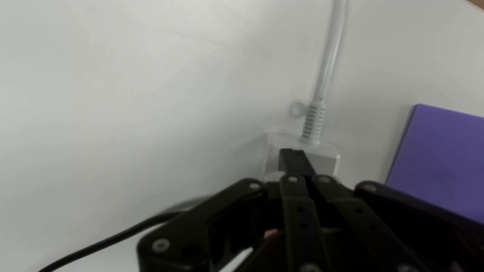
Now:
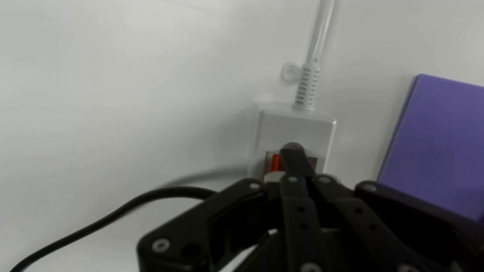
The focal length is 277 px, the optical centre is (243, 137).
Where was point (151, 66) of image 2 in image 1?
[169, 97]
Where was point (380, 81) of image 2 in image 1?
[382, 115]
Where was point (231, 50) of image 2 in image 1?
[243, 84]
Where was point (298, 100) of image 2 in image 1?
[304, 134]
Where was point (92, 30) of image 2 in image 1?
[118, 64]
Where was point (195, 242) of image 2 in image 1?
on the gripper
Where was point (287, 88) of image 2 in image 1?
[295, 122]
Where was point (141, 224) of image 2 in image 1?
hidden
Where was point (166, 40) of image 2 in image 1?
[184, 74]
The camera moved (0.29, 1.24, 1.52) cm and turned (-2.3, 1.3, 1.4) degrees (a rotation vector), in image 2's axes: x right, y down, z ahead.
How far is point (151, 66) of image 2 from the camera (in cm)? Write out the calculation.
Same point in image 1: (169, 97)
Lens distortion: small
Corrected for the turn = (169, 97) rotated by (2.3, -1.3, -1.4) degrees = (161, 87)
Disparity in y = 87 - 66 = 21 px
Pixels from centre = 87 - 137 = -50 px
Depth = (focal length * move down - pixels from centre * move ahead) / disparity = (277 * 1.24 - (-50) * 1.52) / 21 = (343.48 - (-76)) / 21 = 419.48 / 21 = 20.0 cm
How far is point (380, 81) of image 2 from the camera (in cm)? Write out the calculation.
Same point in image 1: (382, 115)
Lens distortion: small
Corrected for the turn = (382, 115) rotated by (2.3, -1.3, -1.4) degrees = (374, 101)
Disparity in y = 101 - 81 = 20 px
Pixels from centre = 101 - 137 = -36 px
Depth = (focal length * move down - pixels from centre * move ahead) / disparity = (277 * 1.24 - (-36) * 1.52) / 20 = (343.48 - (-54.72)) / 20 = 398.2 / 20 = 19.9 cm
